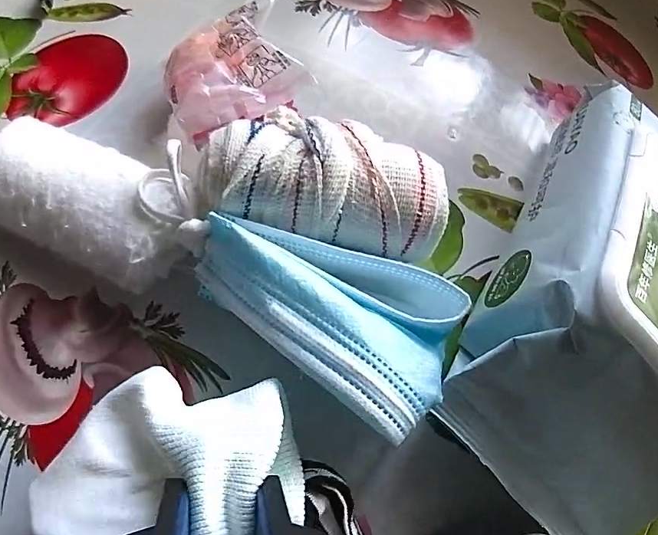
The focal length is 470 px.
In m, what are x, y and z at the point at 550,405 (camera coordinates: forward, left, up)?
(0.127, -0.068, -0.036)

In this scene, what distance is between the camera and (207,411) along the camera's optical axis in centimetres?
12.0

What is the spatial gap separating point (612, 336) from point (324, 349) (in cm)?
8.3

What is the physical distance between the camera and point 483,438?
0.133 m

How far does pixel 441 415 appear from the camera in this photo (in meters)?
0.133

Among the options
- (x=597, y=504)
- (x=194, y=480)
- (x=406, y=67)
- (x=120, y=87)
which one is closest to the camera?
(x=194, y=480)

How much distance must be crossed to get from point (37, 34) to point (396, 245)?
230 mm

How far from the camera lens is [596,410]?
0.121 metres

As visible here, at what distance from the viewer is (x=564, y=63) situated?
9.78 inches

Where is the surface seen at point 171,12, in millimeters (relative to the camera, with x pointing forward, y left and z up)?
(221, 74, 143)

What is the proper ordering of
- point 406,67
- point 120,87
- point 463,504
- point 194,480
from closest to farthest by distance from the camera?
point 194,480 → point 463,504 → point 120,87 → point 406,67

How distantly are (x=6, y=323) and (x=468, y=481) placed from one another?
18.8cm

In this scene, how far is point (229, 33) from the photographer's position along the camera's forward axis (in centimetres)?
17.2

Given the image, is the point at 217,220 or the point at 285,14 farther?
the point at 285,14

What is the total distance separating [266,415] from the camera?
12.2 centimetres

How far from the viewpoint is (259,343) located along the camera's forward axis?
0.532 ft

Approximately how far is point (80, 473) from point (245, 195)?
3.86 inches

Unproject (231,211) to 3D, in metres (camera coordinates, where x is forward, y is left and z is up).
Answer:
(0.146, 0.030, 0.018)

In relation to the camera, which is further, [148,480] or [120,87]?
[120,87]

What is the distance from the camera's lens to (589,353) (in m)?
0.119

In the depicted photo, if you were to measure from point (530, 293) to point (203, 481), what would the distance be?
10.7cm

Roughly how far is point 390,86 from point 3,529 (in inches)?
9.95

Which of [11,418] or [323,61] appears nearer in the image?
[11,418]
